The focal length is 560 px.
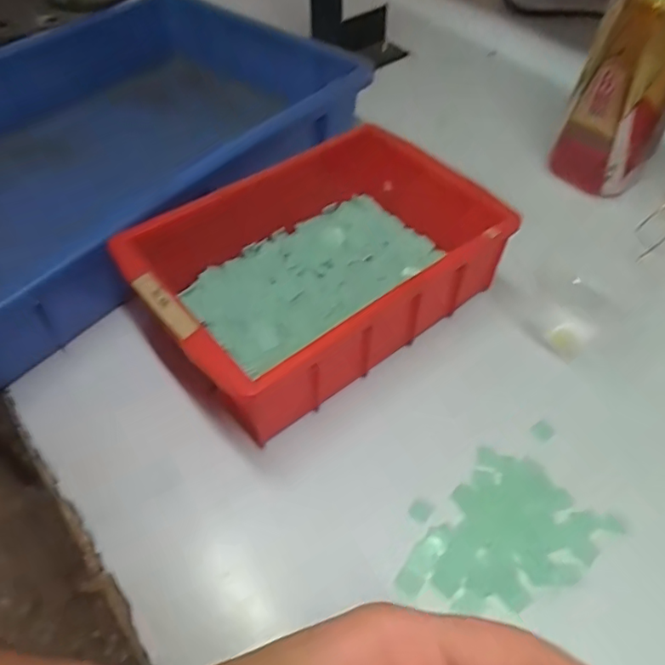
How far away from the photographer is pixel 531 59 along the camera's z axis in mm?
588

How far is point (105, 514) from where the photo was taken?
271 millimetres

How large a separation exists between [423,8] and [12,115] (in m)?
0.411

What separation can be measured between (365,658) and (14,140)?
1.496 ft

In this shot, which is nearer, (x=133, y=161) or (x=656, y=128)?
(x=656, y=128)

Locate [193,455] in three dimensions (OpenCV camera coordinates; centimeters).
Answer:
(-7.3, 6.5, 29.2)

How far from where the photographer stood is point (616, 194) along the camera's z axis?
0.429 metres

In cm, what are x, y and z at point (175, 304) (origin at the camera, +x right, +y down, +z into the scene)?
(-7.3, -1.3, 26.0)

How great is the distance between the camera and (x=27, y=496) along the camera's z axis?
3.152 ft

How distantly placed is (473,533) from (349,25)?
0.483 m

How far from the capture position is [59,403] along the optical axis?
0.989ft

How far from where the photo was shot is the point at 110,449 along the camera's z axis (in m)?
0.289

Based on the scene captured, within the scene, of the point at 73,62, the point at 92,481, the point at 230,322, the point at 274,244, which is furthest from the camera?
the point at 73,62

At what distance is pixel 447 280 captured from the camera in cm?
30.5

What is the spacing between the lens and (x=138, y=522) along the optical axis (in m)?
0.269

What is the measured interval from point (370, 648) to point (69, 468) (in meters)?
0.191

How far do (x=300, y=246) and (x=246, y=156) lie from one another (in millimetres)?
65

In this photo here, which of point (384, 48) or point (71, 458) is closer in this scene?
point (71, 458)

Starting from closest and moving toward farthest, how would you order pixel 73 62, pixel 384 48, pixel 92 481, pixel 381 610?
pixel 381 610, pixel 92 481, pixel 73 62, pixel 384 48

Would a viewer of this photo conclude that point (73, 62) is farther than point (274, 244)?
Yes

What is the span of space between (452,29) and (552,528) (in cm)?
52.3

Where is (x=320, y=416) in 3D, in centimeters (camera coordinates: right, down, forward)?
(-0.7, 4.5, 30.1)

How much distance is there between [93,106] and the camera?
46.7 cm
